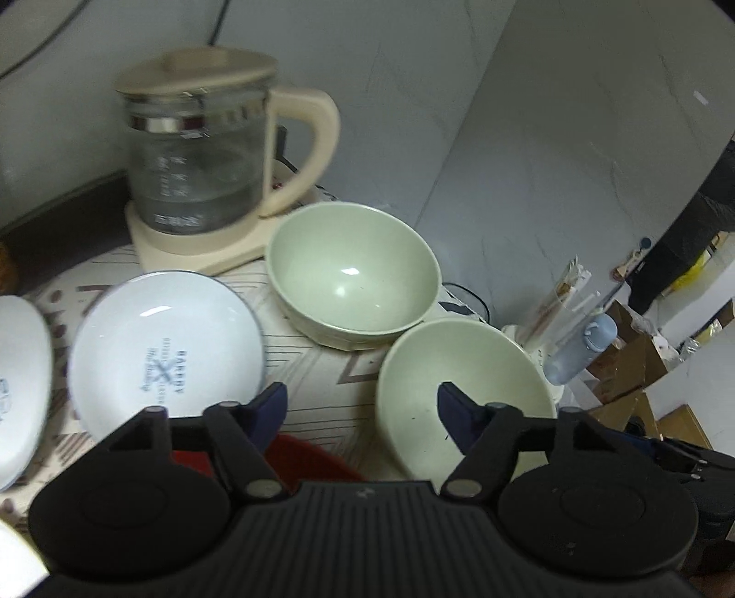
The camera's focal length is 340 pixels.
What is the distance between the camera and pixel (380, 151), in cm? The depth is 67.7 centimetres.
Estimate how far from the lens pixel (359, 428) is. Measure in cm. 26.6 centimetres or so.
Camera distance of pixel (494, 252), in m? I'd say 0.907 metres.
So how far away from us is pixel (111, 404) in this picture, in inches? About 8.4 inches.
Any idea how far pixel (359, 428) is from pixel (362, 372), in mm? Approximately 51 millimetres.
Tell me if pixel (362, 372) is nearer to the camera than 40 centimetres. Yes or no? Yes
